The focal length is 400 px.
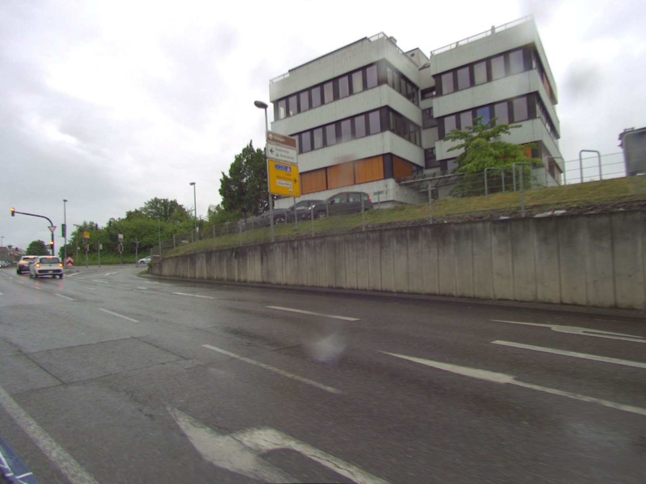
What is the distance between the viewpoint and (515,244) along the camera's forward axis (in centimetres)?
997

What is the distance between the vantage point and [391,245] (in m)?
12.5

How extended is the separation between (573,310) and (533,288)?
0.92 metres

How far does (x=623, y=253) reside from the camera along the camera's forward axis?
8.43m

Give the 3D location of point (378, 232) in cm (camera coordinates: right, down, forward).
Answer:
(175, -31, 1289)

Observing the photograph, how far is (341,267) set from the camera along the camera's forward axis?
14.0 m

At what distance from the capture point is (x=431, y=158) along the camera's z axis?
32.0 m

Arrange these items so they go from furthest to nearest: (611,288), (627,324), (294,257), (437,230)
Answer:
(294,257) → (437,230) → (611,288) → (627,324)

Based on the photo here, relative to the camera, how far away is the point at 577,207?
370 inches

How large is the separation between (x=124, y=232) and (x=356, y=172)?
64.7 metres

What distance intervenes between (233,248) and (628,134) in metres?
15.3

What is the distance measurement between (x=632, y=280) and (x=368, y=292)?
6.75m

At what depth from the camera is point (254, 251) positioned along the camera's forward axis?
702 inches

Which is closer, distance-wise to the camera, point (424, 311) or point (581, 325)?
point (581, 325)

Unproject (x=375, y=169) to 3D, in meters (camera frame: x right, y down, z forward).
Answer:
(3.58, -4.84, 27.81)

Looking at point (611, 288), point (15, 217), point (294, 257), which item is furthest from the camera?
point (15, 217)

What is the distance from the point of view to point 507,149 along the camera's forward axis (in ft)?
81.7

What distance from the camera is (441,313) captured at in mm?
11195

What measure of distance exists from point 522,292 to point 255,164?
31.3 m

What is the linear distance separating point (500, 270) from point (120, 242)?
232 feet

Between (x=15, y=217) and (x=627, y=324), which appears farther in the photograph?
(x=15, y=217)

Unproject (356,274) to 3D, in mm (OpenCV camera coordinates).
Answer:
(1099, 1049, 13511)

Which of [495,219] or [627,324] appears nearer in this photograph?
[627,324]
